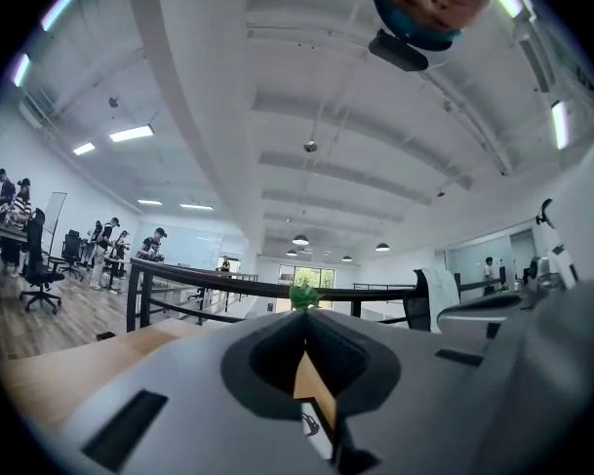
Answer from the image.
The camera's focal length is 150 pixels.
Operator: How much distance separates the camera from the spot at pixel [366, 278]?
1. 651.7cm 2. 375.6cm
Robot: 1. 651.7cm
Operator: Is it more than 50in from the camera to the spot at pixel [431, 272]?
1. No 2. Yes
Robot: 1. No
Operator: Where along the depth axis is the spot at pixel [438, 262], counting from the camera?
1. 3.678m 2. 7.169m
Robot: 1. 3.678m
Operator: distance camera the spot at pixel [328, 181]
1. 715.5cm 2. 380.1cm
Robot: 2. 380.1cm
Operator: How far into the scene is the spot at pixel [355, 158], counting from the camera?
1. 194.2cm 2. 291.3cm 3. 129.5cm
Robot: 2. 291.3cm
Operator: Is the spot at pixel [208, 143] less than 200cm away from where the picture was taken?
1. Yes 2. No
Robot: 1. Yes
